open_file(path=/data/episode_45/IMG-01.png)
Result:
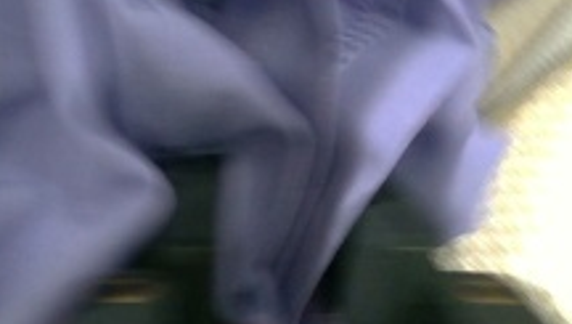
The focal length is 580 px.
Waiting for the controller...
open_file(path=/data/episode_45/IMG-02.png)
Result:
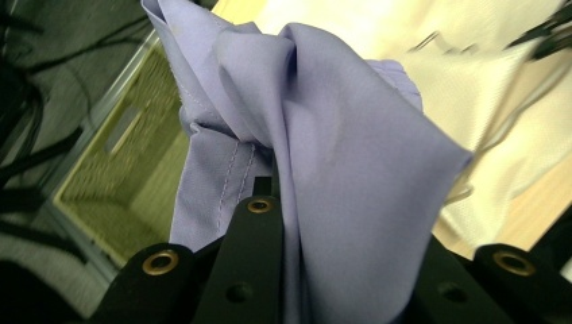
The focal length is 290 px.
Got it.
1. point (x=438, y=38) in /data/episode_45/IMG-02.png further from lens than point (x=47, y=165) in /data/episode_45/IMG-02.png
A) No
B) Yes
A) No
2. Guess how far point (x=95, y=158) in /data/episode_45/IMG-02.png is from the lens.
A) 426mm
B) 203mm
A) 426mm
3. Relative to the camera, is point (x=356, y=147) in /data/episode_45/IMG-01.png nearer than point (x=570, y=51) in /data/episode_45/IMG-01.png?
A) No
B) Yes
B) Yes
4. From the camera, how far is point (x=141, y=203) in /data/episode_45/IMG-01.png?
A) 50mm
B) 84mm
B) 84mm
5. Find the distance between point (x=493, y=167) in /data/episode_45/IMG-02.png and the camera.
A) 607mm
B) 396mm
B) 396mm
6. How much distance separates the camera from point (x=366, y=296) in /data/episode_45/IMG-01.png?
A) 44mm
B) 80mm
B) 80mm
